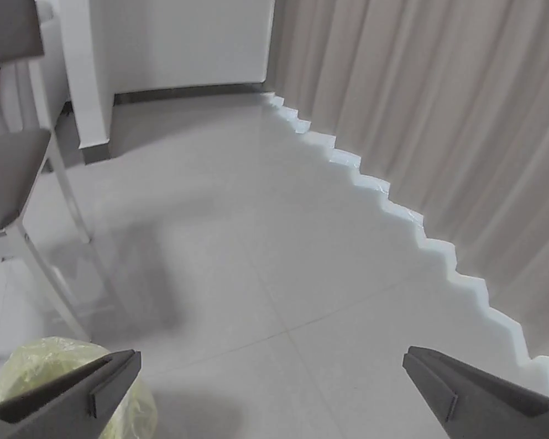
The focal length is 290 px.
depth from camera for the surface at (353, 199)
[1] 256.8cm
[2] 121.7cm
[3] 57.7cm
[2]
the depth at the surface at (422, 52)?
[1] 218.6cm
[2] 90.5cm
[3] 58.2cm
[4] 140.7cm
[2]
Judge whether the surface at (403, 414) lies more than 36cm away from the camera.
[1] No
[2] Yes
[2]
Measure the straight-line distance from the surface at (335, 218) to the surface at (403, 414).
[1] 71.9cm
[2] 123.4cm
[1]
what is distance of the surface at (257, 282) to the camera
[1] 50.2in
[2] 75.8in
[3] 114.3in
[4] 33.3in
[4]
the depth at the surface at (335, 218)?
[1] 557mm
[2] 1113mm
[2]
